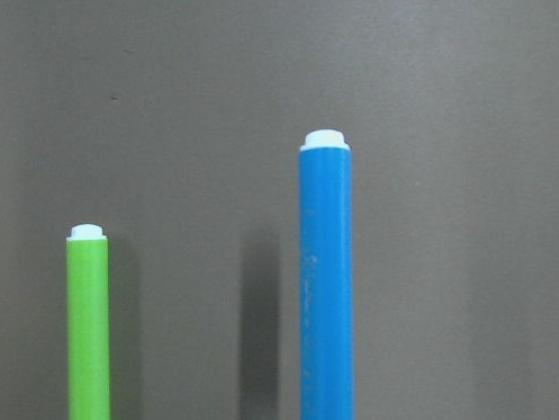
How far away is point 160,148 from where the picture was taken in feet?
0.72

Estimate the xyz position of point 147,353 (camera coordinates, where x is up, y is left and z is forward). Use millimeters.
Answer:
(-58, 54, 214)

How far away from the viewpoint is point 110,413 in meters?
0.21

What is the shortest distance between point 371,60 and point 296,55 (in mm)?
33

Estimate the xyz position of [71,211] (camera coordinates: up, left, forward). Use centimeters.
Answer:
(0.0, 8.7, 21.8)

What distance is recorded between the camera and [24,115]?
220 mm

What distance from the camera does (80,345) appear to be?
7.84 inches

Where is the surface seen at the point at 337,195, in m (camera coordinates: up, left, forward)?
(0.004, -0.016, 0.146)

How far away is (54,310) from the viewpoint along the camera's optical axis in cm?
21.5

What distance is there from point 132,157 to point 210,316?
0.245 ft

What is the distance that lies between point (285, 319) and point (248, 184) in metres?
0.06

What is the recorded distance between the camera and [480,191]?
0.724 feet

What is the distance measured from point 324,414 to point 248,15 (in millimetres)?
165

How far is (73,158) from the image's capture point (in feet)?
0.72

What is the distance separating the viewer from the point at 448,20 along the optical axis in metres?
0.23

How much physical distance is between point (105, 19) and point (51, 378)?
0.15 m

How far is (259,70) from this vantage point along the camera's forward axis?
0.730 ft

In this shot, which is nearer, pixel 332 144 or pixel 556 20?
pixel 332 144

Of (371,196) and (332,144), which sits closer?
(332,144)

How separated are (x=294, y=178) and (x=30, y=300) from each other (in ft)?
0.39

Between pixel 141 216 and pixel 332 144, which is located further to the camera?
pixel 141 216
